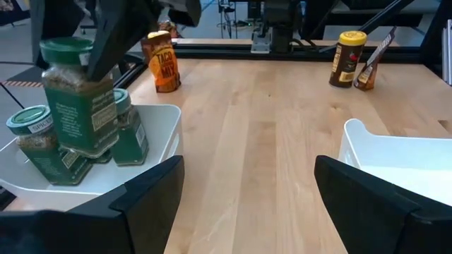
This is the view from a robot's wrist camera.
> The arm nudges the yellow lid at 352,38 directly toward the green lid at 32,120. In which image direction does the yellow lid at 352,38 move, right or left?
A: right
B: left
B
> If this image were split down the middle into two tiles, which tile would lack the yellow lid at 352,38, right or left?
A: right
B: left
B
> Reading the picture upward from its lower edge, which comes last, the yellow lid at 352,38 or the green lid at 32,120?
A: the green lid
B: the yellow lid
B
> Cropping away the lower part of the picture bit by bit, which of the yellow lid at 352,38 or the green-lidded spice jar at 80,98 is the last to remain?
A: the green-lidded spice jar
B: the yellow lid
B
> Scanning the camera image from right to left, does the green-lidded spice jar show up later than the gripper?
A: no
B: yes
B
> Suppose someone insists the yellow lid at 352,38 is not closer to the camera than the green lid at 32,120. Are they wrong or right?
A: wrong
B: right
B
